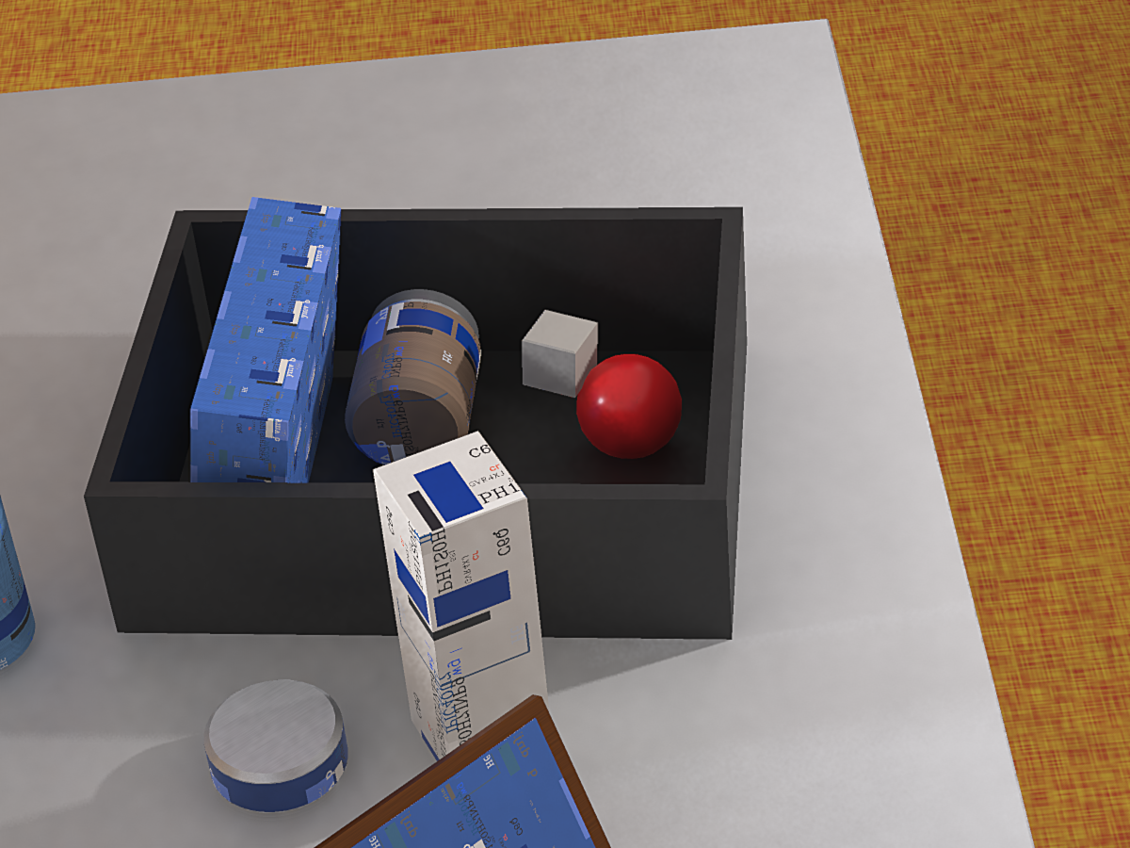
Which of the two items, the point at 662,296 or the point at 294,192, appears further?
the point at 294,192

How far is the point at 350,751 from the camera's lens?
166.7 centimetres

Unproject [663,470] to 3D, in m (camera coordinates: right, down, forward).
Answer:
(0.067, 0.032, 1.840)

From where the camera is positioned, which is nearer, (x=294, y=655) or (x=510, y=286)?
(x=294, y=655)

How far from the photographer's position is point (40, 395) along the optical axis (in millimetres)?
1952

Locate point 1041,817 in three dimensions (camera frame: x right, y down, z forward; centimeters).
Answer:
(48.0, 39.6, 272.4)

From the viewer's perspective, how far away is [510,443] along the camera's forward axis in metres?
1.87

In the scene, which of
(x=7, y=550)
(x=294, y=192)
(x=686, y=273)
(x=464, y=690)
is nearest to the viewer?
(x=464, y=690)

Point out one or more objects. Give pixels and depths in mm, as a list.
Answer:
- can (276, 746): 1626 mm

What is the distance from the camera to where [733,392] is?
1.72 m

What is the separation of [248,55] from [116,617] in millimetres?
2262

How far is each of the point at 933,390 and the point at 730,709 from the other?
1.62 m

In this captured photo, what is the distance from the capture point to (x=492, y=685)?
159.6 cm

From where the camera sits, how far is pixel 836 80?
86.22 inches

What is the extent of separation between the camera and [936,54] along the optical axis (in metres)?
3.79

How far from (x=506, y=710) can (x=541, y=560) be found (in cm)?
11.4

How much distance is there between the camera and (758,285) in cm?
199.3

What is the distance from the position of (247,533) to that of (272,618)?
0.07 m
